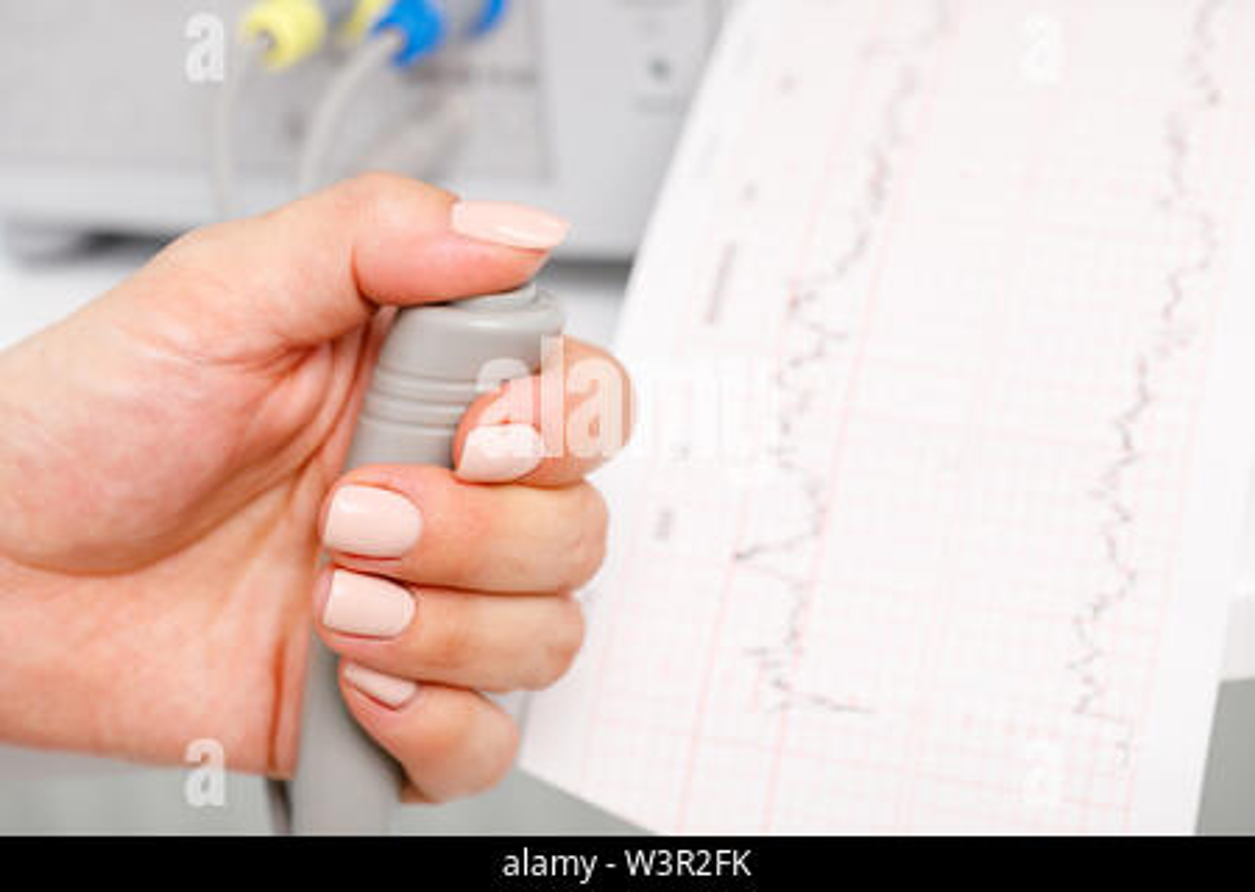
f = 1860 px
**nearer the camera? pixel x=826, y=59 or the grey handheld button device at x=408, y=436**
the grey handheld button device at x=408, y=436

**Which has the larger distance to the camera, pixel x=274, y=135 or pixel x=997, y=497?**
pixel x=274, y=135

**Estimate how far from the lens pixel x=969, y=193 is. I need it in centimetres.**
35.8 cm

